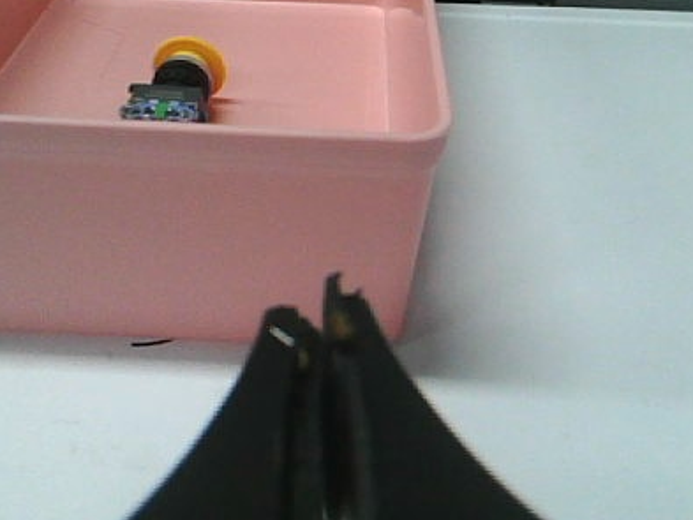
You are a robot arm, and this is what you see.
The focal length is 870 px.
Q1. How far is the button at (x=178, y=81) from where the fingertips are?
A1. 322 mm

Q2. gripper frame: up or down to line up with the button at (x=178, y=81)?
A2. down

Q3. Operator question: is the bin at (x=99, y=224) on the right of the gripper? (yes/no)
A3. no

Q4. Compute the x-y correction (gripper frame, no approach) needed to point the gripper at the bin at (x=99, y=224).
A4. 72 mm to the left / 59 mm down

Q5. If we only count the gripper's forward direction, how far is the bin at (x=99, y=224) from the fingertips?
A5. 161 mm

